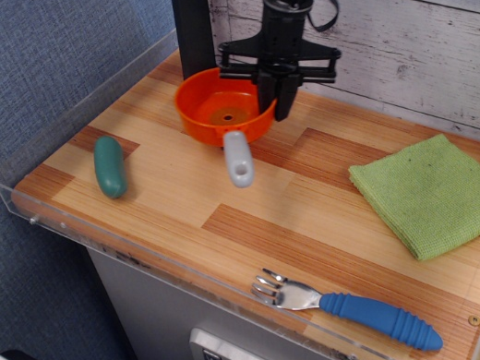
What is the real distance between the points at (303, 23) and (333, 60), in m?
0.05
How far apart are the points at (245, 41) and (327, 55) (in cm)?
7.0
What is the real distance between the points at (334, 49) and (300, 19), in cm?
5.2
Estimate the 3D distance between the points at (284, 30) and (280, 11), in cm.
2.1
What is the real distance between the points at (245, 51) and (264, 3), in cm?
4.3
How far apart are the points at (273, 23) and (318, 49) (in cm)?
5.3
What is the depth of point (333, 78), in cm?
48.9
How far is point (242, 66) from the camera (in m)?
0.47
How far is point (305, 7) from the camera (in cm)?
42.7
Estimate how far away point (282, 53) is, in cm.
45.7
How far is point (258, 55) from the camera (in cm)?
45.7
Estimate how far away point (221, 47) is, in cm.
45.5
